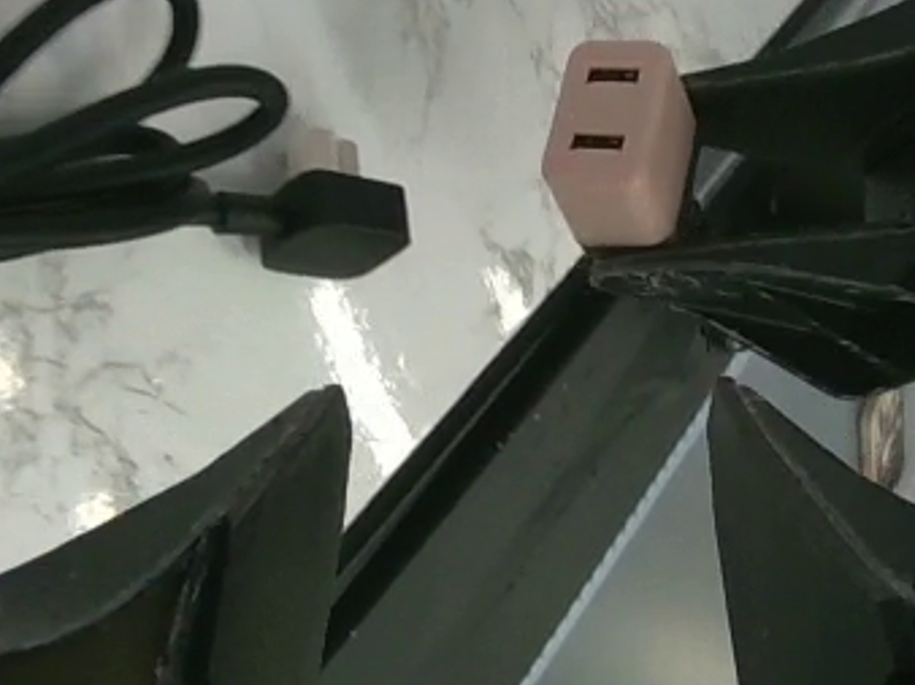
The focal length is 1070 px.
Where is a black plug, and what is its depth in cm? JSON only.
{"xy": [342, 217], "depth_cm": 28.0}
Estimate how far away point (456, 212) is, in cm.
37.5
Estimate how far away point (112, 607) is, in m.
0.072
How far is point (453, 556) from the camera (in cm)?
40.8
